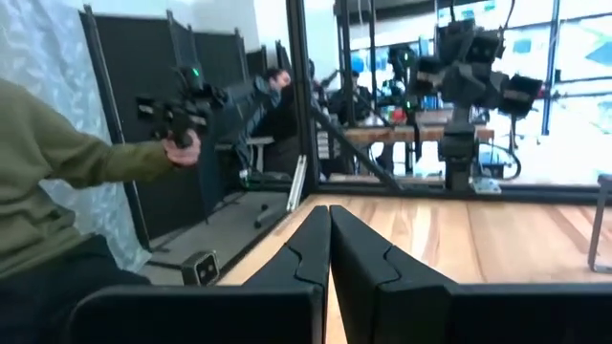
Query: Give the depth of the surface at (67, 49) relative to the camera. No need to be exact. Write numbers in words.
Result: One hundred eighty centimetres
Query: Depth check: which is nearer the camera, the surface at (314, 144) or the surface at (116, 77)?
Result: The surface at (314, 144)
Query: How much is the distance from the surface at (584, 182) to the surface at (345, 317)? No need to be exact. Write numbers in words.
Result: Eighty-four centimetres
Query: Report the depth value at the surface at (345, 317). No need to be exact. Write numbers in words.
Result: Eight centimetres
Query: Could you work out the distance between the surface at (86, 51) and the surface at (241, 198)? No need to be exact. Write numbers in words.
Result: One hundred ninety-six centimetres
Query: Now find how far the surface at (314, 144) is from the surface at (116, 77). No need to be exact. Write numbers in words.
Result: Two hundred four centimetres
